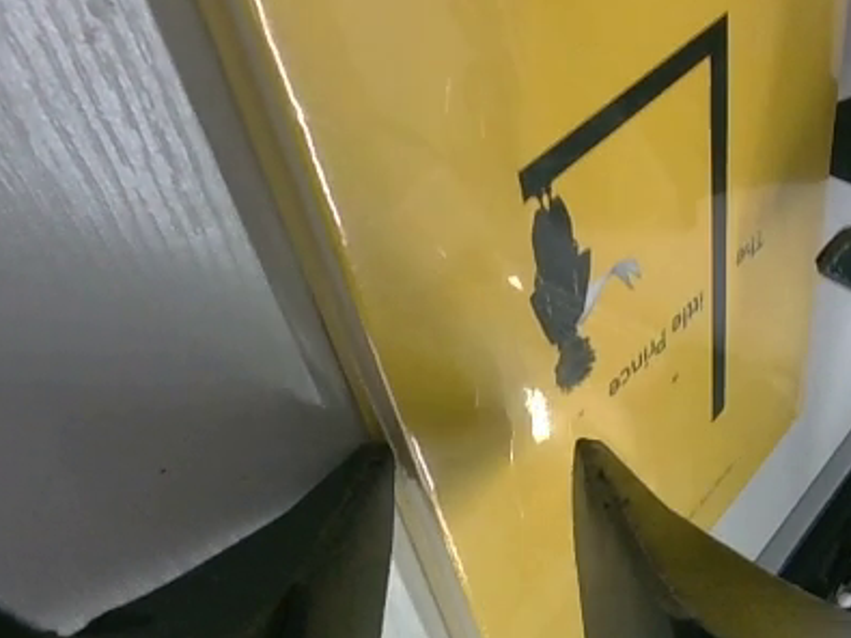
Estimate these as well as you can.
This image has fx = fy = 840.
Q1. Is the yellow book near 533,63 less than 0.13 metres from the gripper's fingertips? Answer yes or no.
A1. yes

